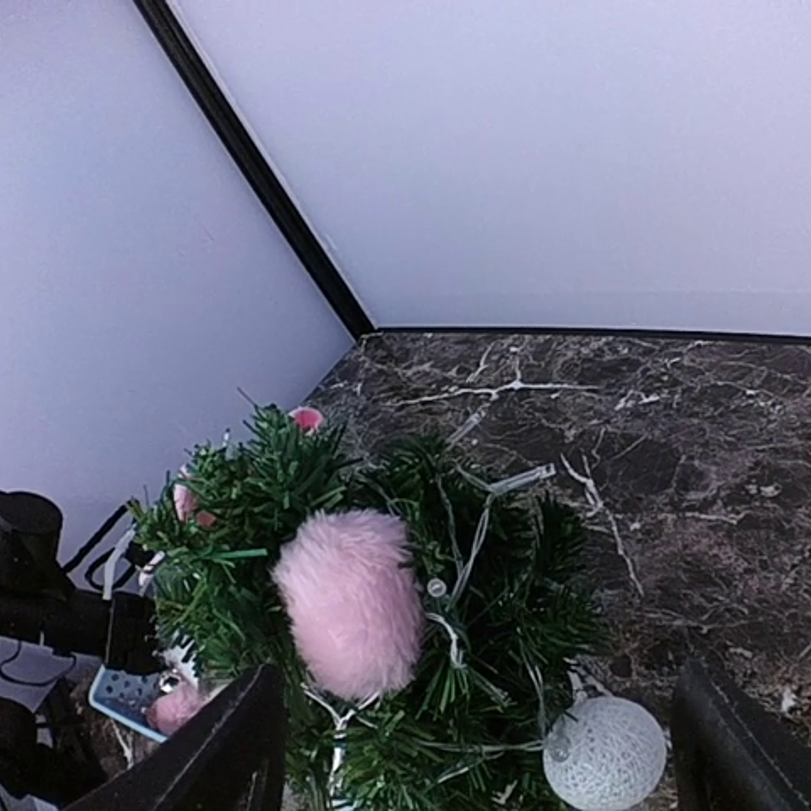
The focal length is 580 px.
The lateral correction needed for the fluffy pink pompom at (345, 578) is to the left.
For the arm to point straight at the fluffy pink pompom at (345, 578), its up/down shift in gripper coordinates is 2 cm down.
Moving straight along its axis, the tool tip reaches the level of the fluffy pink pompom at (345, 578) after 5 cm.
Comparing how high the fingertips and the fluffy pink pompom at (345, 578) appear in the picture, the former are lower.
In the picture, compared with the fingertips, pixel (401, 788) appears lower.
